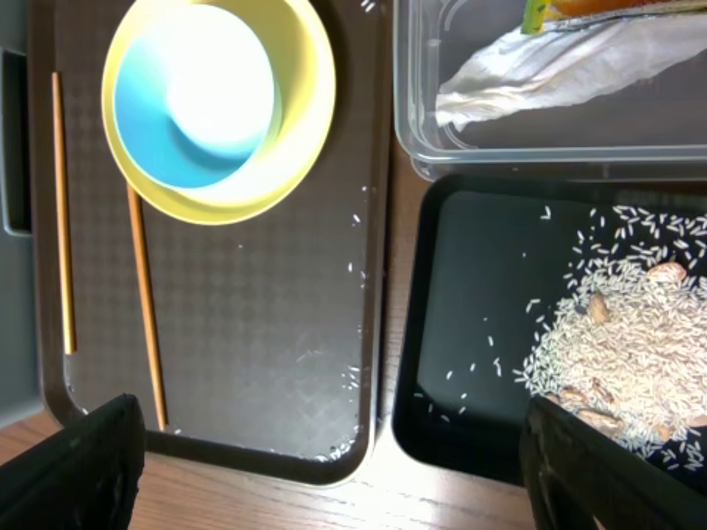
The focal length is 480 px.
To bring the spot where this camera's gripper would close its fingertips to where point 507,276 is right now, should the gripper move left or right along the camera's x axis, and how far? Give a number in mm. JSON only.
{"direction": "right", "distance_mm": 107}

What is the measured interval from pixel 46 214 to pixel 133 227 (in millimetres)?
86

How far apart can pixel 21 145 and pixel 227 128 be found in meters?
0.19

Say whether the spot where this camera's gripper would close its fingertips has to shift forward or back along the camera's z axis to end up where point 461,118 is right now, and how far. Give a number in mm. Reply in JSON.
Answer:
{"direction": "forward", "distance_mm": 200}

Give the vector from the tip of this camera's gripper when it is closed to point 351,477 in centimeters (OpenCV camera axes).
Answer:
(0.4, 12.3, 25.9)

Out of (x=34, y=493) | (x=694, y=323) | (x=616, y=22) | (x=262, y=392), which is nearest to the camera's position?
(x=34, y=493)

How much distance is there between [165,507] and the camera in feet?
1.34

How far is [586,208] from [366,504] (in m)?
0.27

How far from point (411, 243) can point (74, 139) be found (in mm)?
292

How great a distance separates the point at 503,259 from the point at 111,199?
31.0 centimetres

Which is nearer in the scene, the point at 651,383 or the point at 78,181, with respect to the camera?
the point at 651,383

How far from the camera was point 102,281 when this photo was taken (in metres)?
0.40

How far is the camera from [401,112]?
22.8 centimetres

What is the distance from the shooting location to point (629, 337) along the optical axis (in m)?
0.31

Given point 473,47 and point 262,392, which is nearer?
point 473,47

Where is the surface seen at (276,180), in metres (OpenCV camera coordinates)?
(-0.056, -0.061, 0.343)

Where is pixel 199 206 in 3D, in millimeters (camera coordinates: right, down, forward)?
(-117, -44, 356)

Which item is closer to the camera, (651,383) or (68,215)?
(651,383)

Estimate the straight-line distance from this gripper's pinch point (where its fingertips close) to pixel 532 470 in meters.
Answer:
0.04

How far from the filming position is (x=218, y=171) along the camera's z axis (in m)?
0.35

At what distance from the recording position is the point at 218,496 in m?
0.40

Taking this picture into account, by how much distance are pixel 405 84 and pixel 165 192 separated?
0.21m

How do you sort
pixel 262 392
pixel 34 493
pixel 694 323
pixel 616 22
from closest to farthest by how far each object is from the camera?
pixel 34 493
pixel 616 22
pixel 694 323
pixel 262 392

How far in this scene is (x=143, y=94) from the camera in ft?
1.10

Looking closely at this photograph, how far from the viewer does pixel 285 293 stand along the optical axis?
36.0 cm

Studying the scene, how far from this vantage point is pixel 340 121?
33.6 cm

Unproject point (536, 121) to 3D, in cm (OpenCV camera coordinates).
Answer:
(11.5, -9.1, 30.7)
